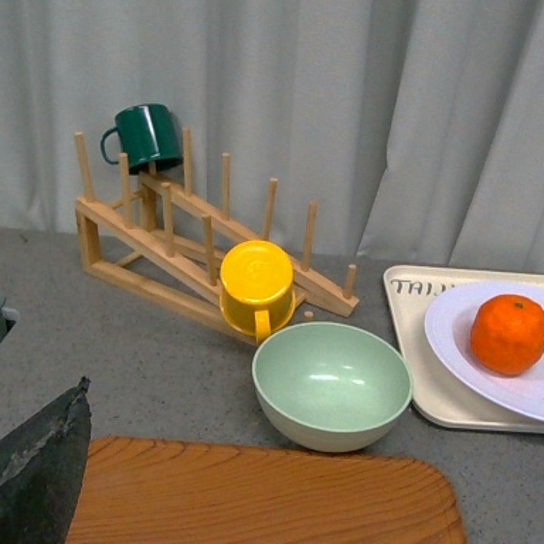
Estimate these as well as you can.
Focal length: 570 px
TCP correction for the wooden board near (254, 539) ... left: 2.0 centimetres / down: 27.4 centimetres
forward gap from fingertips along the gripper's axis to the wooden board near (254, 539) ... 18.4 centimetres
